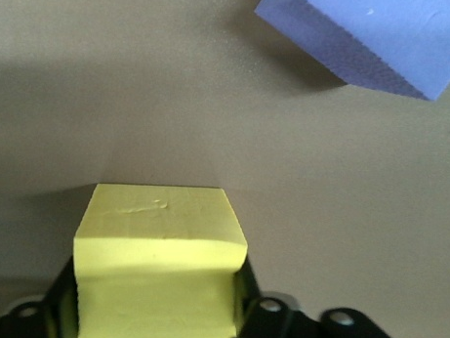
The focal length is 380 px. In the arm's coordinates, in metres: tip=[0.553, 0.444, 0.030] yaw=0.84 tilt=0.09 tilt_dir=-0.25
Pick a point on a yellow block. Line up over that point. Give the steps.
Yellow block: at (159, 274)
Spot straight below the gripper: (158, 270)
Error right in the image ≈ 0.002 m
Error up in the image ≈ 0.015 m
Image right, in the arm's axes = (cos(yaw), sin(yaw)) = (cos(0.84), sin(0.84)) = (0.667, 0.745)
Image up, in the arm's axes = (-sin(yaw), cos(yaw)) = (-0.745, 0.667)
Move = error right × image right + error up × image up = 0.002 × (0.667, 0.745) + 0.015 × (-0.745, 0.667) = (-0.010, 0.011) m
Target = tip + move = (0.553, 0.444) + (-0.010, 0.011) = (0.543, 0.455) m
Length of the move = √((-0.010)² + 0.011²) = 0.015 m
Already lined up (within 0.02 m)? 0.015 < 0.02, so yes
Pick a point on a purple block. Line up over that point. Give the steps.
Purple block: at (382, 4)
Spot straight below the gripper: (158, 270)
Error right in the image ≈ 0.074 m
Error up in the image ≈ 0.106 m
Image right, in the arm's axes = (cos(yaw), sin(yaw)) = (cos(0.84), sin(0.84)) = (0.667, 0.745)
Image up, in the arm's axes = (-sin(yaw), cos(yaw)) = (-0.745, 0.667)
Move = error right × image right + error up × image up = 0.074 × (0.667, 0.745) + 0.106 × (-0.745, 0.667) = (-0.030, 0.126) m
Target = tip + move = (0.553, 0.444) + (-0.030, 0.126) = (0.523, 0.570) m
Length of the move = √((-0.030)² + 0.126²) = 0.130 m
Already lined up (within 0.02 m)? 0.130 ≥ 0.02, so no
